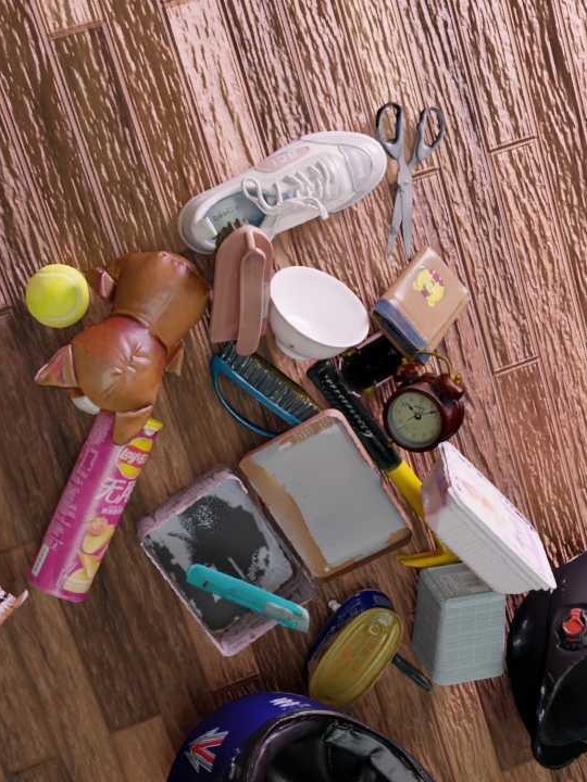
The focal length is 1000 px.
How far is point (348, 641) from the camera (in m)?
1.135
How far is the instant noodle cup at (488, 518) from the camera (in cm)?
111.5
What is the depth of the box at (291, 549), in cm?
110.2
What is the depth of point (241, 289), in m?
0.989
